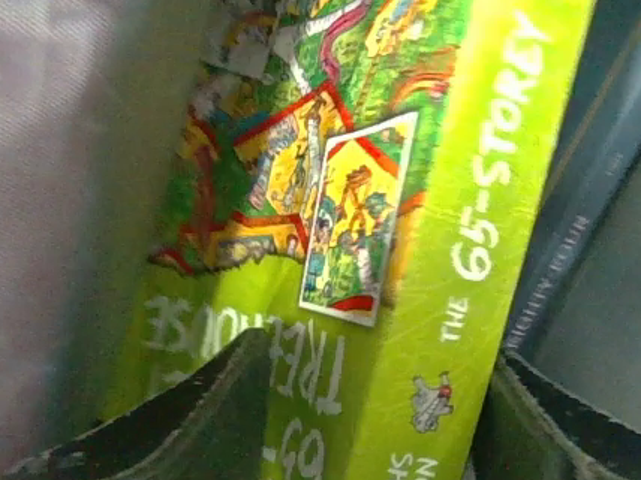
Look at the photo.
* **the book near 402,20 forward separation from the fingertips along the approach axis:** 26 mm
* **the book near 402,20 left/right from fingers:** right: 7 mm
